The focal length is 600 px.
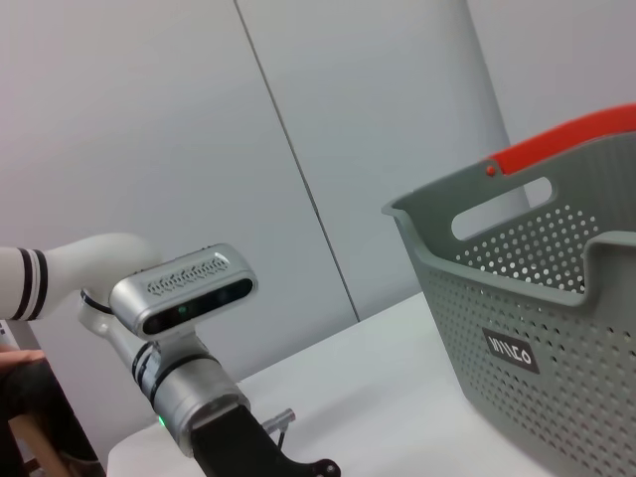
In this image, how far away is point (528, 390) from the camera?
399mm

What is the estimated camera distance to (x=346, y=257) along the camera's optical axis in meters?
0.87

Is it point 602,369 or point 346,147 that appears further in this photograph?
point 346,147

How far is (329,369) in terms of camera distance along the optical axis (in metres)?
0.74

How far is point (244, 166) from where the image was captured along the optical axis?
0.82 meters

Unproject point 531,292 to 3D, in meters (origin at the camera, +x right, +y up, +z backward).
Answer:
(0.114, -0.029, -0.333)

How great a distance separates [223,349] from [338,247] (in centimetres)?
21.5

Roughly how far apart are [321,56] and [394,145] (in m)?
0.16

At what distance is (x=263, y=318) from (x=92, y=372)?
0.23 m

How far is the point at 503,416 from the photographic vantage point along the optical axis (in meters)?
0.47

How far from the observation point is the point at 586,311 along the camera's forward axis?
0.30m

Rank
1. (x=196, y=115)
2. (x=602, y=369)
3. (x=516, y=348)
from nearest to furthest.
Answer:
1. (x=602, y=369)
2. (x=516, y=348)
3. (x=196, y=115)

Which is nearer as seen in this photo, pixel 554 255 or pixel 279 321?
pixel 554 255

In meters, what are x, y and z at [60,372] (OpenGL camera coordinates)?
(-0.342, -0.171, -0.787)

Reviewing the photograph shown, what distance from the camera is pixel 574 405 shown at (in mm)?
353

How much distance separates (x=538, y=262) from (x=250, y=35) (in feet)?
1.54

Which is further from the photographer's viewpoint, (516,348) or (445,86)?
(445,86)

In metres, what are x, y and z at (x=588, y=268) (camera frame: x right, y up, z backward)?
(0.122, -0.013, -0.281)

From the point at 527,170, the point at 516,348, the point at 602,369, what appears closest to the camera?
the point at 602,369

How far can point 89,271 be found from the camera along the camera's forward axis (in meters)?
0.51

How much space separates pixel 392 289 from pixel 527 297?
0.56 meters

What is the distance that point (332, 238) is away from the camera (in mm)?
861

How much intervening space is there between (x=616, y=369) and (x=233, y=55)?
2.097 feet
